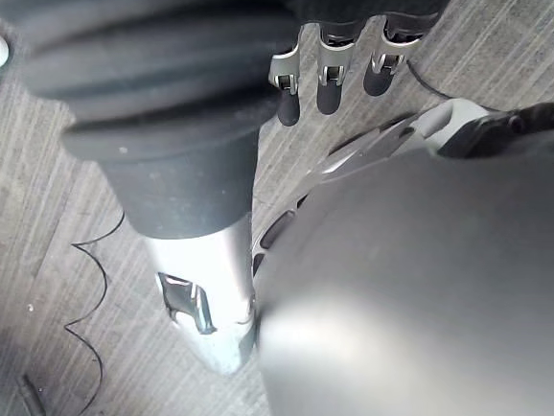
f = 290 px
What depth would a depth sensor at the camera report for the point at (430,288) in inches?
2.6

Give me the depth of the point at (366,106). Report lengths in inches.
22.4

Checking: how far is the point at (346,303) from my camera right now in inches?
3.2

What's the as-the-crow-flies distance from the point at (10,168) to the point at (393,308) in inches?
40.3

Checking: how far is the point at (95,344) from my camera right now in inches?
30.3

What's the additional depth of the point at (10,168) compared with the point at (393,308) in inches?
27.0

